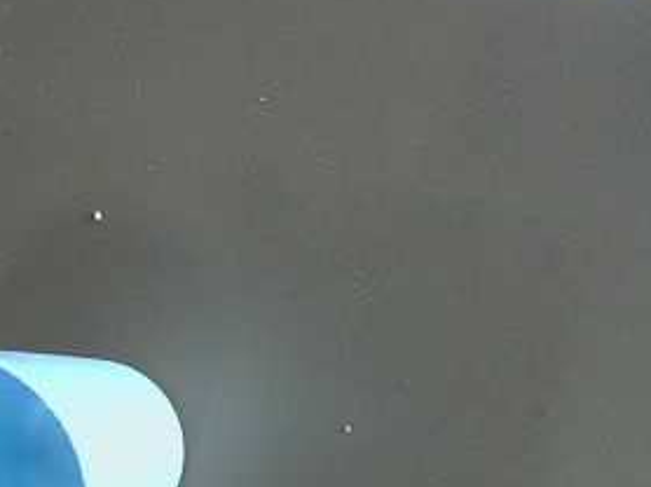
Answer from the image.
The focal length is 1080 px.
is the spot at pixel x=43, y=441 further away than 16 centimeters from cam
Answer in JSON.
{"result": true}

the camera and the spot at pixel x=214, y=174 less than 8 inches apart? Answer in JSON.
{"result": false}

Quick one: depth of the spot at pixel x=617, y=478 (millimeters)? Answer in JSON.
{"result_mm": 316}

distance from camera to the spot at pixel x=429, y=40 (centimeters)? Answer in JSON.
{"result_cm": 33}

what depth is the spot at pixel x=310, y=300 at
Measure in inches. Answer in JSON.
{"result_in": 13}

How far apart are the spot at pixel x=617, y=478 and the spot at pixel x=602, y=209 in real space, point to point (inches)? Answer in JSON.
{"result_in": 3}

